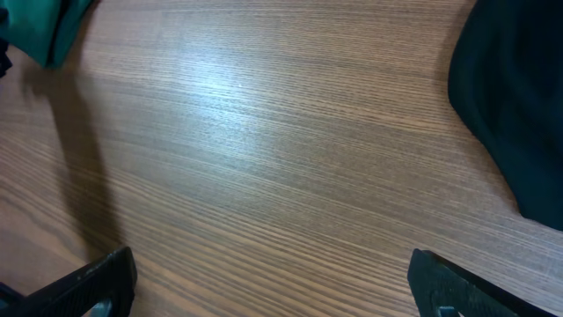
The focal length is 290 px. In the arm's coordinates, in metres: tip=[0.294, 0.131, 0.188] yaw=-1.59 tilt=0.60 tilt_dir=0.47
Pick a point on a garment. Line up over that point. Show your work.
Garment: at (505, 82)
Going straight down, the gripper lands at: (340, 211)
Error right in the picture ≈ 0.129 m
Error up in the picture ≈ 0.103 m
Picture right, in the arm's axes = (cos(yaw), sin(yaw)) = (cos(-1.59), sin(-1.59)) = (-0.019, -1.000)
Picture up, in the arm's axes = (-sin(yaw), cos(yaw)) = (1.000, -0.019)
Move = error right · picture right + error up · picture up = 0.129 · (-0.019, -1.000) + 0.103 · (1.000, -0.019) = (0.101, -0.131) m
New position = tip + move = (0.294, 0.131) + (0.101, -0.131) = (0.395, 0.000) m
Length of the move = √(0.101² + (-0.131)²) = 0.165 m
Already lined up (within 0.02 m)? 0.165 ≥ 0.02, so no
